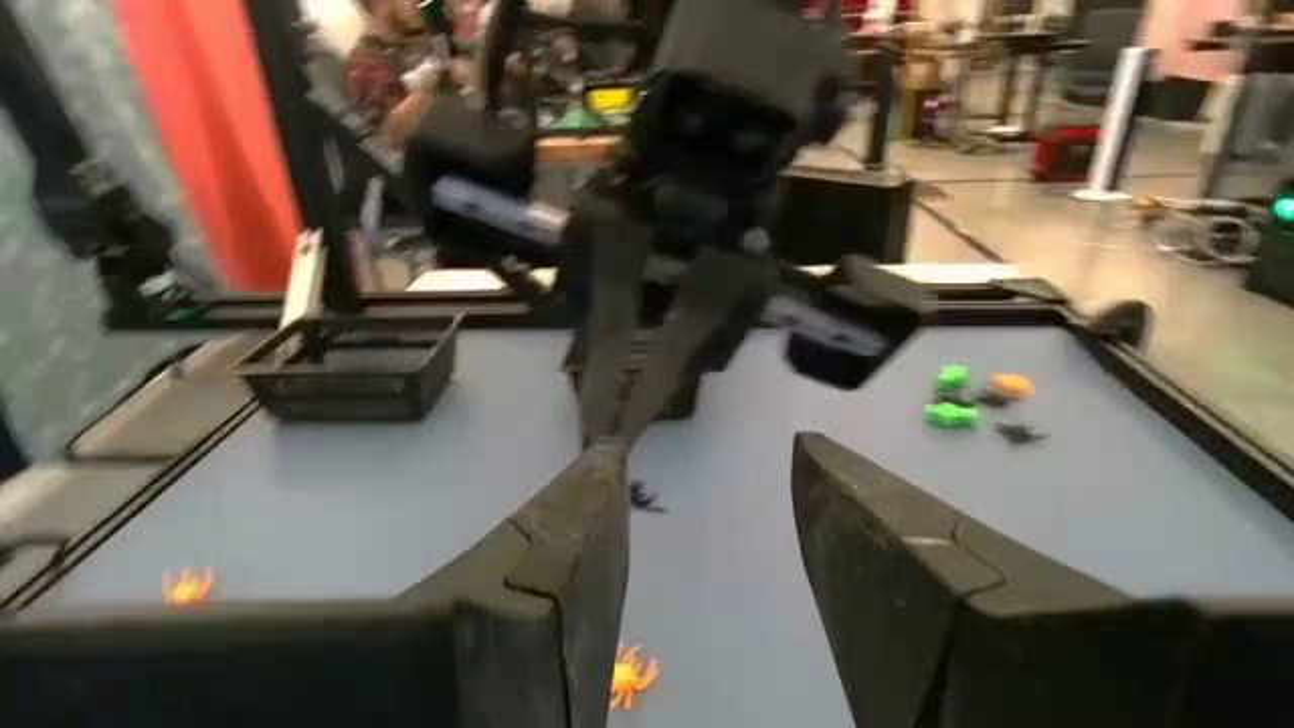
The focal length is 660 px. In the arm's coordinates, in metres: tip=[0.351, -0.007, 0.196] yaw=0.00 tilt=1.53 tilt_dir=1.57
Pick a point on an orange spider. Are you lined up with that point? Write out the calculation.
Orange spider: at (635, 676)
Spot straight below the gripper: below the image
Offset right in the image ≈ -0.017 m
Offset up in the image ≈ 0.129 m
Image right, in the arm's axes = (cos(yaw), sin(yaw)) = (cos(0.00), sin(0.00)) = (1.000, 0.000)
Image up, in the arm's axes = (-sin(yaw), cos(yaw)) = (0.000, 1.000)
Move = offset right × image right + offset up × image up = -0.017 × (1.000, 0.000) + 0.129 × (0.000, 1.000) = (-0.017, 0.129) m
Goal = tip + move = (0.351, -0.007) + (-0.017, 0.129) = (0.334, 0.122) m
Length of the move = √((-0.017)² + 0.129²) = 0.130 m
Lined up (within 0.02 m)? 0.130 ≥ 0.02, so no
